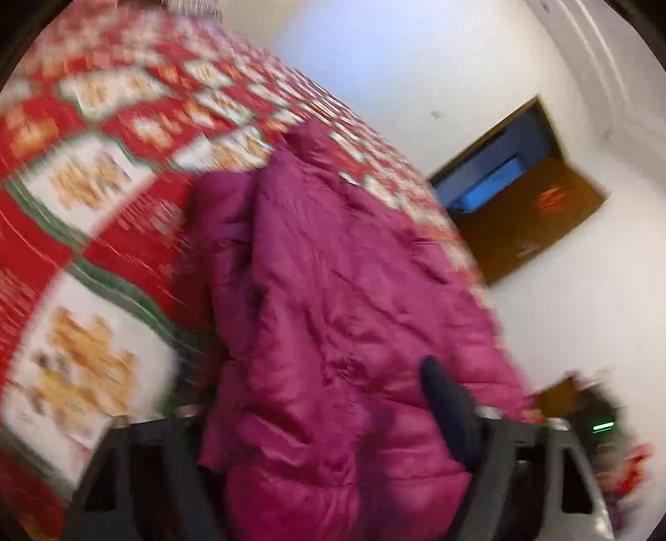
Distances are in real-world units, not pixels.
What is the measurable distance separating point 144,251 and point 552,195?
8.178ft

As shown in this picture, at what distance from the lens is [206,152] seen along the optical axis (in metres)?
0.17

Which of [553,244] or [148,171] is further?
[553,244]

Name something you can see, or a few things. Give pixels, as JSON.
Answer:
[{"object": "jacket", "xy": [335, 293]}]

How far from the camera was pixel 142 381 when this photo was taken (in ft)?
0.22

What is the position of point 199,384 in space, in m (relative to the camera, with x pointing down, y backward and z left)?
(0.043, -0.084, 0.052)

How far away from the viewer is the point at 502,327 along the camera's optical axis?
1567 millimetres

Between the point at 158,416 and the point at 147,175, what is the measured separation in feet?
0.43

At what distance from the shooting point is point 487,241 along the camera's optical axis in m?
1.99

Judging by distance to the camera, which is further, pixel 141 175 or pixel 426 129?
pixel 426 129

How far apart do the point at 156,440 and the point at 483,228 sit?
8.232 feet

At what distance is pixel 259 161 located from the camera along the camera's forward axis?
21.3cm

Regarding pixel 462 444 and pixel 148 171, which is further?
pixel 148 171

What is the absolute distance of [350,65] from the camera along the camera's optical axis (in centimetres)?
141.7

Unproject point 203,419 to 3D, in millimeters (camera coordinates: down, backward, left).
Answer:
(45, -65, 41)

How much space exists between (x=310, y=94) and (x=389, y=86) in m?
1.31

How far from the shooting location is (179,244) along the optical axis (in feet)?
0.38

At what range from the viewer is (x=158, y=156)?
0.13 metres
